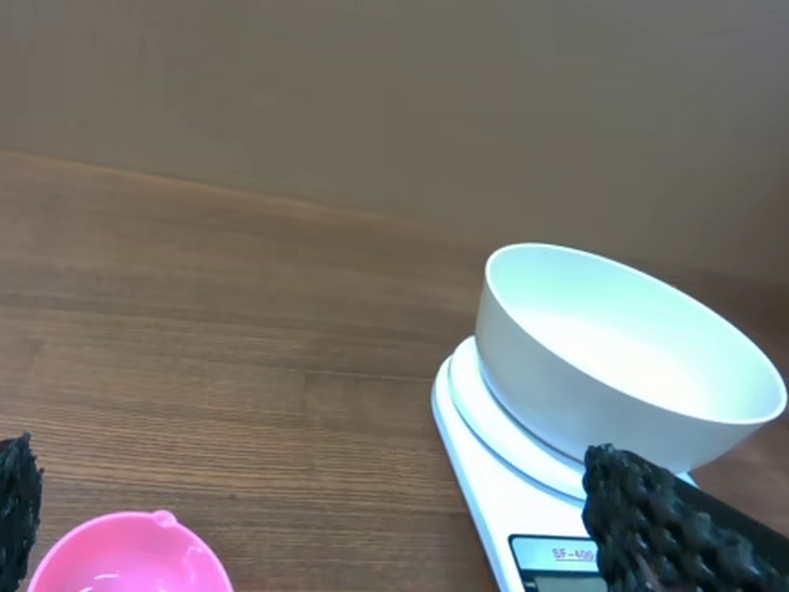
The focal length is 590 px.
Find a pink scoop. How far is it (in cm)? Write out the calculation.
Pixel: (129, 553)
Opposite edges: (49, 551), (210, 551)
Size in pixels = 210 − 49 = 161 px
Real size ≈ 5.8 cm
Depth = focal length × real size / size in pixels = 590 × 5.8 / 161 = 21.3 cm
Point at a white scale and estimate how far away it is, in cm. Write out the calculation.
Pixel: (518, 480)
Opposite edges: (464, 492), (562, 454)
Size in pixels = √((562 − 464)² + (492 − 454)²) = 105 px
Real size ≈ 5.6 cm
Depth = focal length × real size / size in pixels = 590 × 5.6 / 105 = 31.5 cm
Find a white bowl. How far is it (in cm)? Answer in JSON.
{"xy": [619, 366], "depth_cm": 39.4}
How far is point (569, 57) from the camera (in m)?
0.584
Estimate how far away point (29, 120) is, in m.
0.551
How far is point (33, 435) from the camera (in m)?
0.293
